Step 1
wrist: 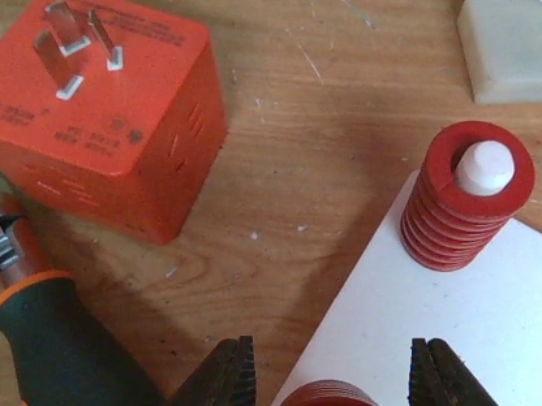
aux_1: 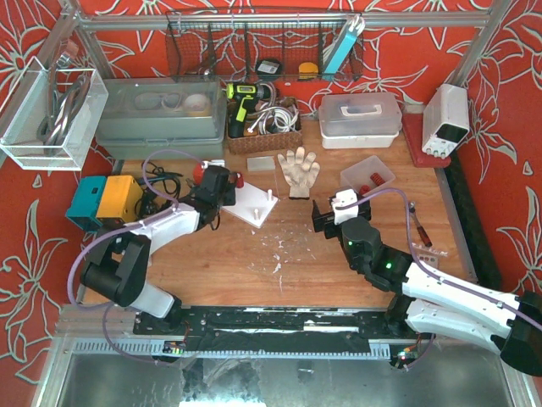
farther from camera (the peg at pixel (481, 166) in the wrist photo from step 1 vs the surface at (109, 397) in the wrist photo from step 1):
surface at (109, 397) in the wrist photo from step 1
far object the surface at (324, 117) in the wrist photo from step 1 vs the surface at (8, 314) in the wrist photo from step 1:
surface at (324, 117) in the wrist photo from step 1
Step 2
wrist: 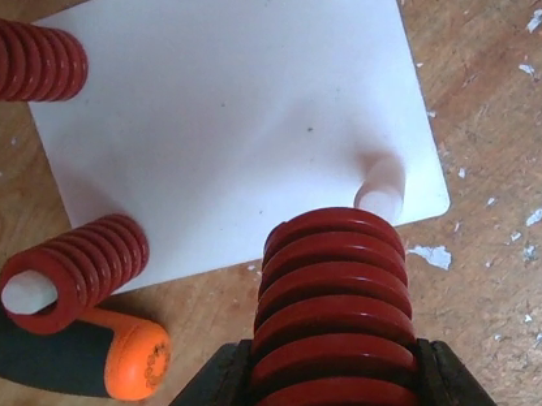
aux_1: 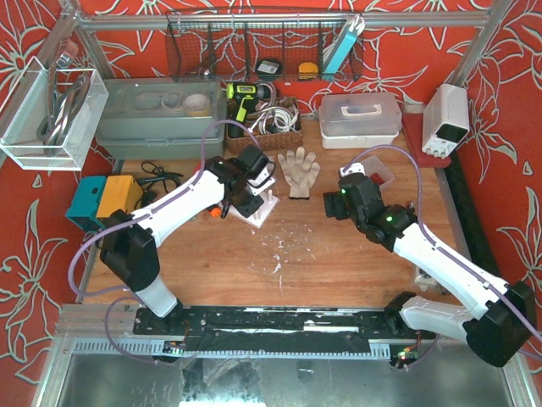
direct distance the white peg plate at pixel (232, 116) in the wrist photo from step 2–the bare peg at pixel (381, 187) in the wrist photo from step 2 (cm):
8.3
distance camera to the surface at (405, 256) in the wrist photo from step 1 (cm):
17.6
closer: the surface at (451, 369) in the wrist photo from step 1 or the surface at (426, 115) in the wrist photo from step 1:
surface at (451, 369) in the wrist photo from step 1
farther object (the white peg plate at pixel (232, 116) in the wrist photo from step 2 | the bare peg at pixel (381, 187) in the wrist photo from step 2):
white peg plate
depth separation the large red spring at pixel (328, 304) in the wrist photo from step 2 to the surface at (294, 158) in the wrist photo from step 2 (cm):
12.0
